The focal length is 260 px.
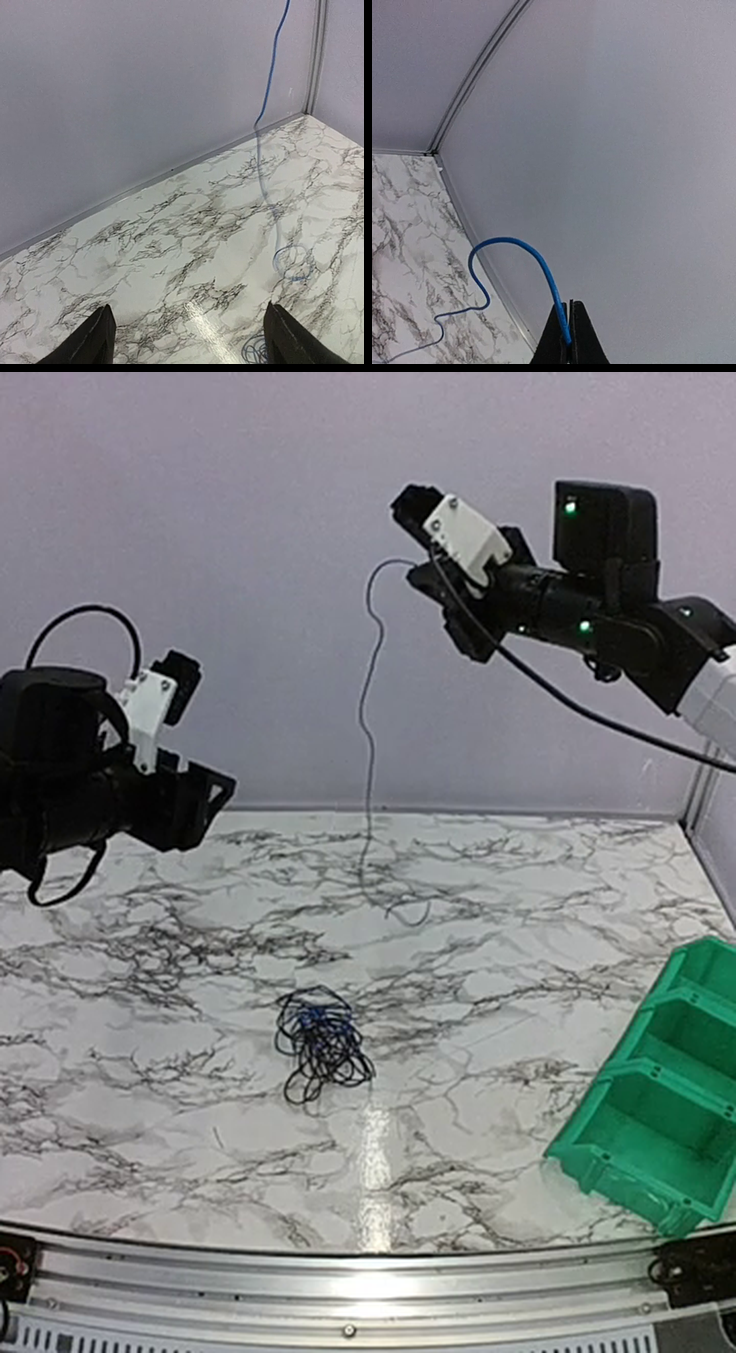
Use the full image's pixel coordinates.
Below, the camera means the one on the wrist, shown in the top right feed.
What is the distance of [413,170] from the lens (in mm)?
696

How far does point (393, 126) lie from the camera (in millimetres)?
686

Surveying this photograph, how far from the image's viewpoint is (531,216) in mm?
565

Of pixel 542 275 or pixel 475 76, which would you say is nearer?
pixel 542 275

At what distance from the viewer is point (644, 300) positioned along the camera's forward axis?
0.408m

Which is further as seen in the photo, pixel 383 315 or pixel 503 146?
pixel 503 146

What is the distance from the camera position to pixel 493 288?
60.5 centimetres

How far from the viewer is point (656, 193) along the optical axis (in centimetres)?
40.1

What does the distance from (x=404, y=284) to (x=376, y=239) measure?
12.1cm

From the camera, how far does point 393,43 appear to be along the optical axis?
1.616ft

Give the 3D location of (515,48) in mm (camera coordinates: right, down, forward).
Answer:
(-101, -340, 605)

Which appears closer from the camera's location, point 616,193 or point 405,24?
point 616,193

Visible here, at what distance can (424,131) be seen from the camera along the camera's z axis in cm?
77.6

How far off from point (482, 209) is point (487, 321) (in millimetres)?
288

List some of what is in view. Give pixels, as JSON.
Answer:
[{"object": "blue cable", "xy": [531, 249]}]

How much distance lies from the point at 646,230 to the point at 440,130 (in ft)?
2.294

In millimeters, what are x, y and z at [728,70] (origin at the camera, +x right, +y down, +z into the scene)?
(271, -174, 318)

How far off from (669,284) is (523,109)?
472 millimetres
